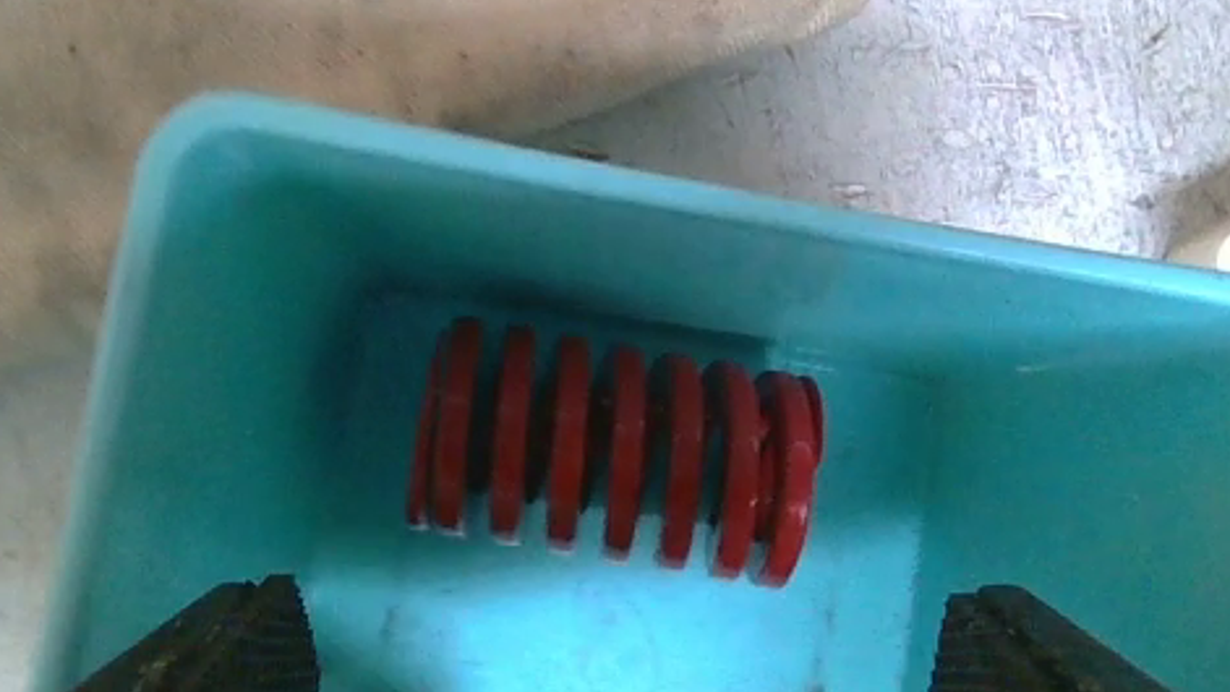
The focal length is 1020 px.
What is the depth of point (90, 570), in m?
0.081
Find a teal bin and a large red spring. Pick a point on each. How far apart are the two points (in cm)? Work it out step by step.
Teal bin: pixel (1064, 424), depth ~ 12.3 cm
Large red spring: pixel (675, 437), depth ~ 12.6 cm
Difference across the image ~ 4.7 cm
Depth difference = 12.6 - 12.3 = 0.3 cm
Total distance = sqrt(difference across the image**2 + depth difference**2) = sqrt(4.7**2 + 0.3**2) = 4.7 cm
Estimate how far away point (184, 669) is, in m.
0.071
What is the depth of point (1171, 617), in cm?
10.0
